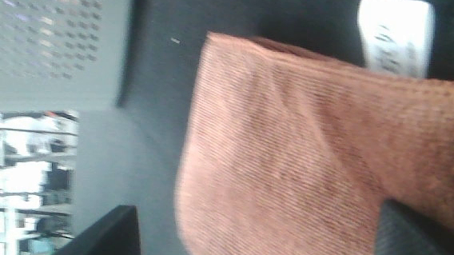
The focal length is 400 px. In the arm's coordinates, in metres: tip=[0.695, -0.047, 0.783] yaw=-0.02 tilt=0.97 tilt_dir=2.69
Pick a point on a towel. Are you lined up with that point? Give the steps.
Towel: at (312, 191)
Spot straight below the gripper: (323, 218)
Gap right in the picture ≈ -0.005 m
Gap up in the picture ≈ 0.009 m
Picture right, in the arm's axes = (cos(yaw), sin(yaw)) = (cos(-0.02), sin(-0.02)) = (1.000, -0.020)
Picture up, in the arm's axes = (-sin(yaw), cos(yaw)) = (0.020, 1.000)
Move = gap right × picture right + gap up × picture up = -0.005 × (1.000, -0.020) + 0.009 × (0.020, 1.000) = (-0.005, 0.009) m
Target = tip + move = (0.695, -0.047) + (-0.005, 0.009) = (0.690, -0.038) m
Distance to move = √((-0.005)² + 0.009²) = 0.010 m
Lined up (within 0.02 m)? 0.010 < 0.02, so yes
